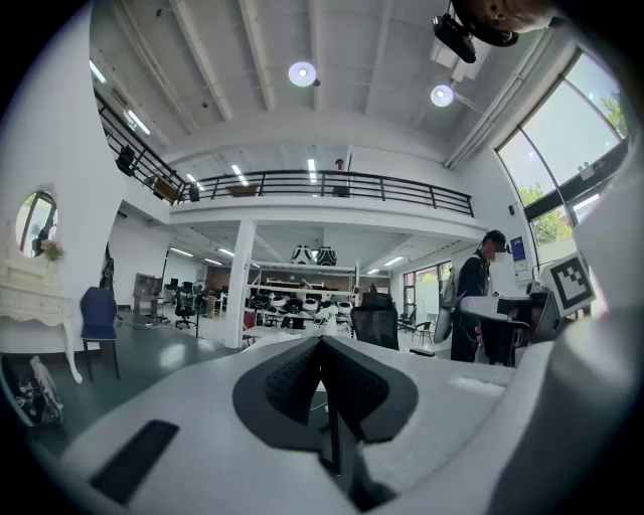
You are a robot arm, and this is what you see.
Q: Compute the depth of pixel (441, 137) in camera coordinates. Round it. Tell me briefly.
A: Somewhere near 3.1 m.
Q: How far is it from pixel (426, 259) over to pixel (314, 171)? Round it. Answer in a sentence.
A: I get 4.4 m.
Q: Estimate the distance between the camera and pixel (426, 259). Round it. Tell me briefly.
A: Approximately 4.5 m.
Q: How far from the camera would you say pixel (347, 199) is? Round it. Tell me briefly.
A: Roughly 2.6 m.
Q: Say which is more distant from the camera: pixel (224, 169) or pixel (180, 223). Answer in a sentence.
A: Pixel (224, 169) is further away.
Q: How much distance separates the camera from pixel (314, 171)? Round it. Tell me briefly.
A: 3.0 m.
Q: How far is pixel (216, 196) from me, looking through this camera? Round it. Tell me briefly.
A: Looks like 3.2 m.
Q: If I drew a straight line from pixel (180, 223) to pixel (347, 199), how long would it be? Round it. Answer in a sentence.
A: The distance is about 3.8 m.
